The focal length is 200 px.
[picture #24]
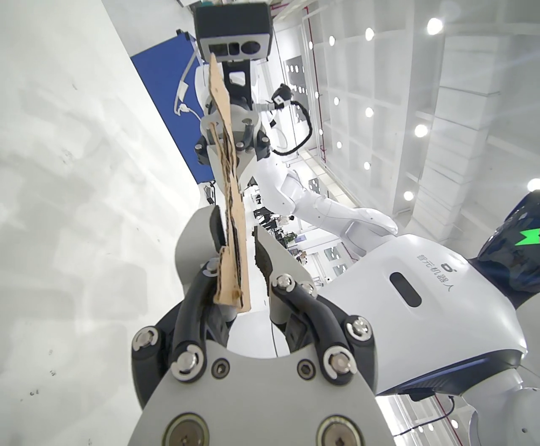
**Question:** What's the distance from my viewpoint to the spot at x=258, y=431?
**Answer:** Its depth is about 45 millimetres.

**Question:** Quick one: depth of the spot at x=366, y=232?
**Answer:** Approximately 541 millimetres.

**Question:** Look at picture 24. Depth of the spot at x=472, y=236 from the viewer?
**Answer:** Roughly 4011 millimetres from the viewpoint.

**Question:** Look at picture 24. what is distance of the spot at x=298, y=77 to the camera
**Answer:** Its depth is about 7189 millimetres.

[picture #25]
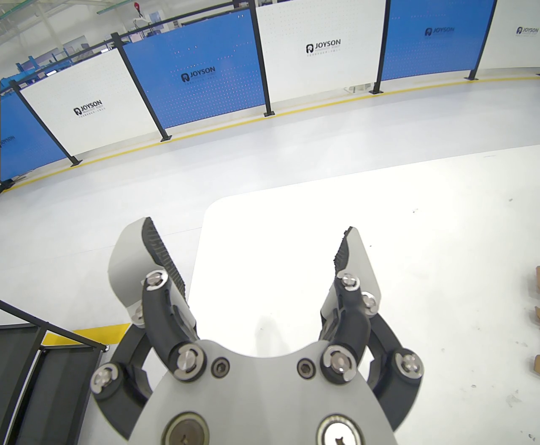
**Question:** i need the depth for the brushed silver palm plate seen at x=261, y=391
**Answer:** It's 52 millimetres away.

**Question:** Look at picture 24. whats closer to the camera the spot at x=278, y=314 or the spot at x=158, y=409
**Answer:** Going with the spot at x=158, y=409.

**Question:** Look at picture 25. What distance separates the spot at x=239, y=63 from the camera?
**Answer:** Its depth is about 2141 millimetres.

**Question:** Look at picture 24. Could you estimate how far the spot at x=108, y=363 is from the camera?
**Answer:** About 216 millimetres.

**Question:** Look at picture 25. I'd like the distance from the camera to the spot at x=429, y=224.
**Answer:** That's 318 millimetres.

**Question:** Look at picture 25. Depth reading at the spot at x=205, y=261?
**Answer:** It's about 347 millimetres away.

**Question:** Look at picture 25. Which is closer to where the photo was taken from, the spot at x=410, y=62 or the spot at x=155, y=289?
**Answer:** The spot at x=155, y=289 is closer to the camera.

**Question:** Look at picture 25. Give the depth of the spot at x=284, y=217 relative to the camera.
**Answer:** That's 387 millimetres.

